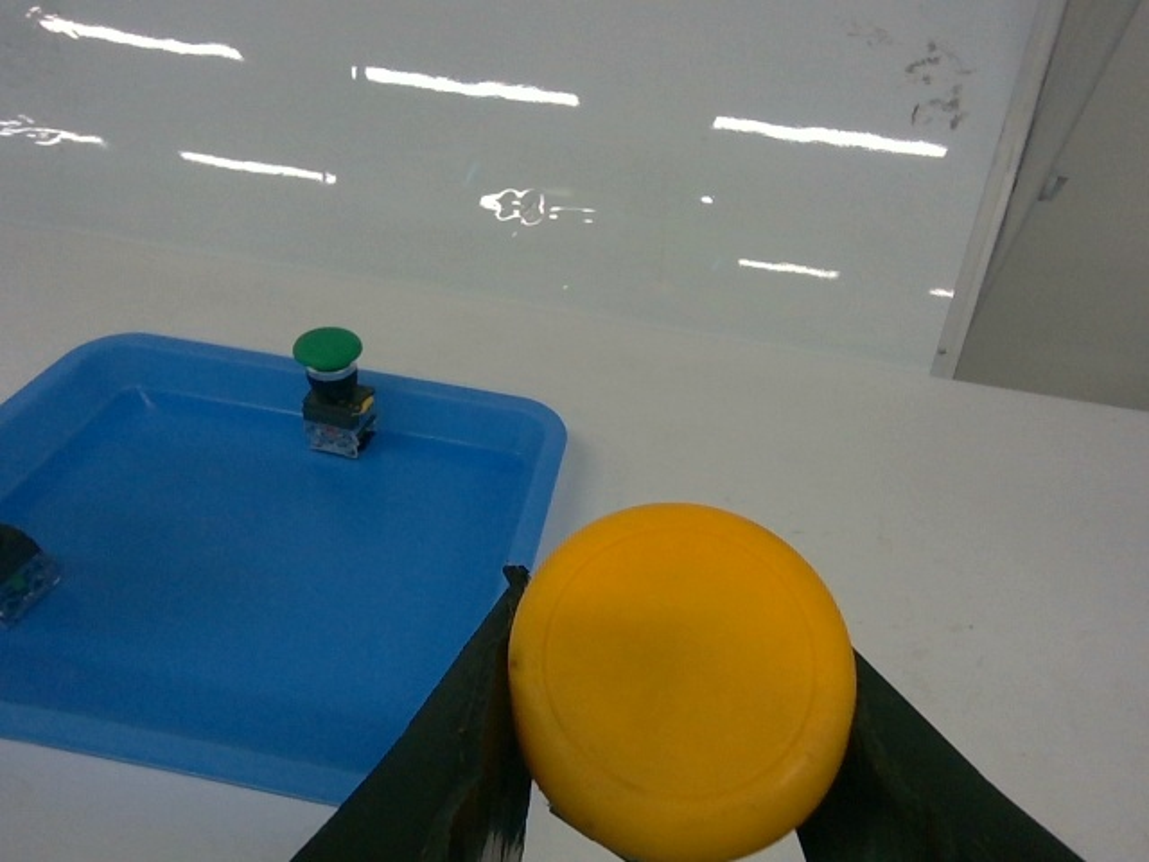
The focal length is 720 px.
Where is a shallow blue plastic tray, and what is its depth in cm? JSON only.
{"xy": [264, 600], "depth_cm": 36.7}
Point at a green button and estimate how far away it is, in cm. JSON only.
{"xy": [329, 349], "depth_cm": 40.6}
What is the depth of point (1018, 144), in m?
0.548
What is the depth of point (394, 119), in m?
0.586
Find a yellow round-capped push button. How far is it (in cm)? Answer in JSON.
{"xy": [684, 656], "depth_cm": 7.4}
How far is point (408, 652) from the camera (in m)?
0.353
